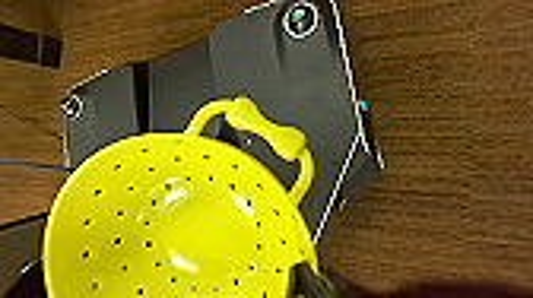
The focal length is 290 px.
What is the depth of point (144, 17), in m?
0.907
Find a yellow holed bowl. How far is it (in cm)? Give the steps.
Pixel: (176, 223)
Opposite edges: (52, 215), (299, 215)
Size in pixels = 299 - 52 = 247 px
Actual size ≈ 12.2 cm
Distance from the camera = focal length × actual size / size in pixels = 290 × 12.2 / 247 = 14.3 cm
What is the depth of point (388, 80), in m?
0.659
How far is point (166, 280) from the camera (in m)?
0.151
